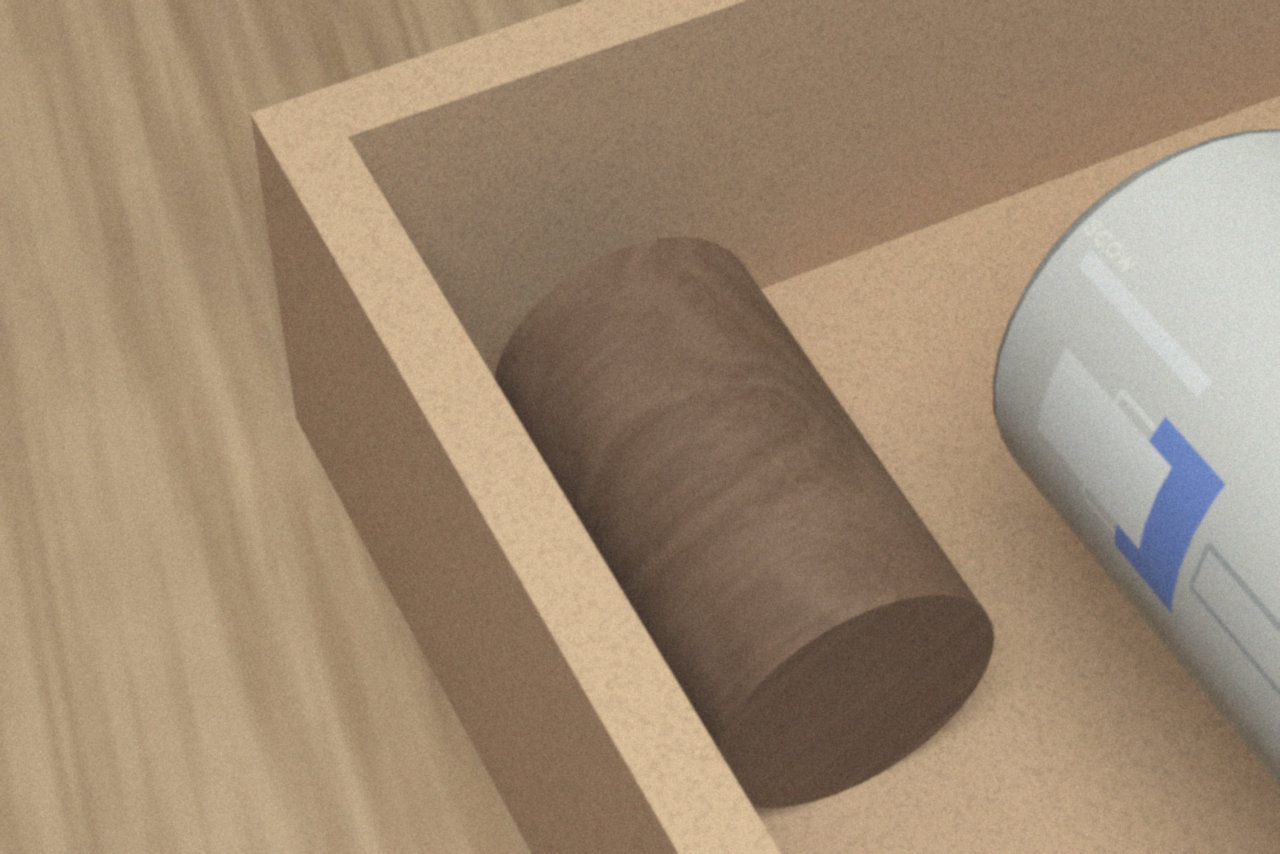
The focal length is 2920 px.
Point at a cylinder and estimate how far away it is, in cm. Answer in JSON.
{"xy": [745, 519], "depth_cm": 43.5}
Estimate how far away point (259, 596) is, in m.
0.489
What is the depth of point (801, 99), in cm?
49.4
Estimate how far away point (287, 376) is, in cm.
51.9
